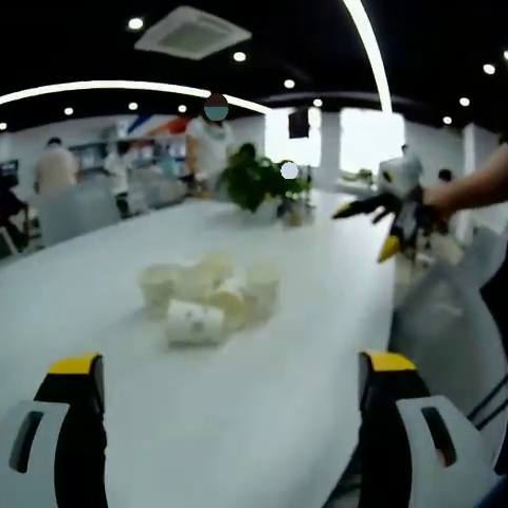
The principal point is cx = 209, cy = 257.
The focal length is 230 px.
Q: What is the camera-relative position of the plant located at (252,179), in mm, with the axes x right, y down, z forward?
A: (105, -304, 809)
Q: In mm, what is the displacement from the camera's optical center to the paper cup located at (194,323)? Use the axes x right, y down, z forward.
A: (-45, 94, 324)
